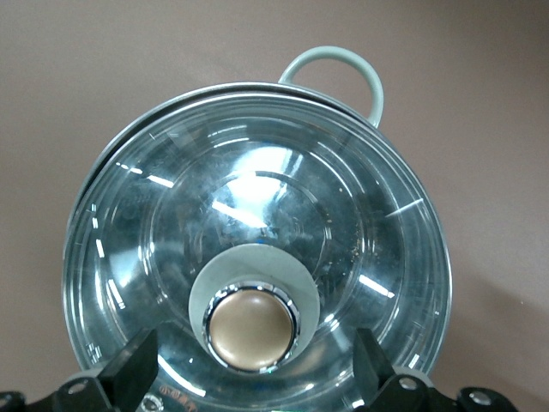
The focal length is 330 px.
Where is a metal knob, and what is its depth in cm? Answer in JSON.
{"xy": [250, 330], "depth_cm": 15.2}
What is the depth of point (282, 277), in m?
0.169
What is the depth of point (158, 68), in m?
0.323
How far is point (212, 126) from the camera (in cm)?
19.3
